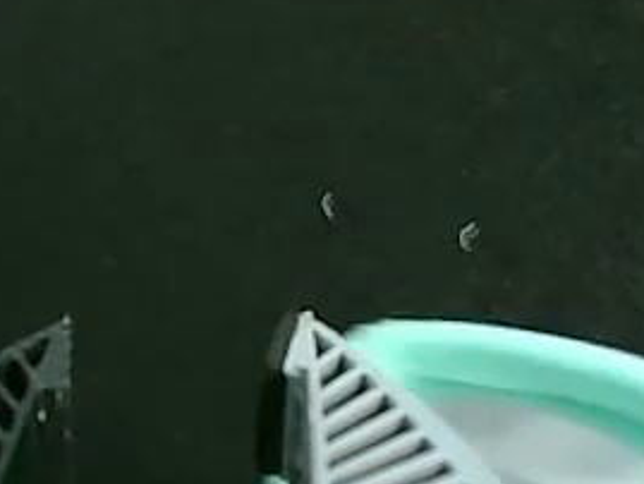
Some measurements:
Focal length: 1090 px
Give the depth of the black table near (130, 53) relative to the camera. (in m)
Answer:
0.344
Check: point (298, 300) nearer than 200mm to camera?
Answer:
No.
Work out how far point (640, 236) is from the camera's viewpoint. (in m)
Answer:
0.341
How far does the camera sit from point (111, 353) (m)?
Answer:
0.316
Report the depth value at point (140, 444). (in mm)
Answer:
310
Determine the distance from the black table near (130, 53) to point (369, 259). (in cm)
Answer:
10.1
